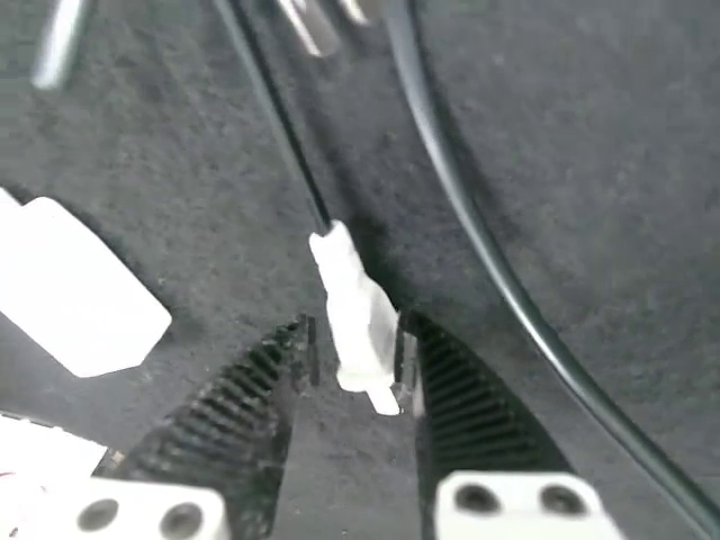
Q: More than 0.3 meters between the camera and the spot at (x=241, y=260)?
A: Nope
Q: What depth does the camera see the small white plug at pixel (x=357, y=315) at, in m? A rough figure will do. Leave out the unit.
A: 0.12
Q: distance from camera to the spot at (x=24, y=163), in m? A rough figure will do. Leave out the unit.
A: 0.13
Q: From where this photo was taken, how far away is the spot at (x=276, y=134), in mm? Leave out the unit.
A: 109
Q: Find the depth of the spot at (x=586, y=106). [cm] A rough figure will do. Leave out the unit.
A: 10
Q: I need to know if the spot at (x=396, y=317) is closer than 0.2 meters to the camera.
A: Yep
